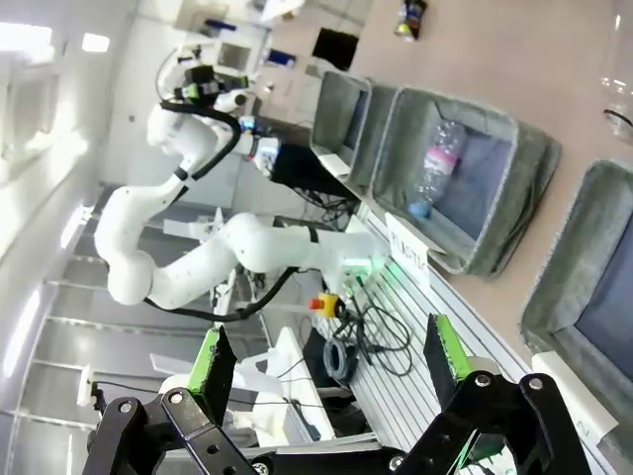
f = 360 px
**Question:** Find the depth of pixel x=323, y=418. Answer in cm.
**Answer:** 92.0 cm.

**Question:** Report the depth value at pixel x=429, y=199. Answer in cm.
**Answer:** 62.7 cm.

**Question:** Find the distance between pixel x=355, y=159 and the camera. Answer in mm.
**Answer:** 704 mm.

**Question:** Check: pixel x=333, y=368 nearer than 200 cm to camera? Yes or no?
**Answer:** Yes.

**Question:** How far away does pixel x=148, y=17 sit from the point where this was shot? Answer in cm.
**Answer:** 388.8 cm.

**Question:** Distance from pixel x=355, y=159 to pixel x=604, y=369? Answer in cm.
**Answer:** 57.2 cm.

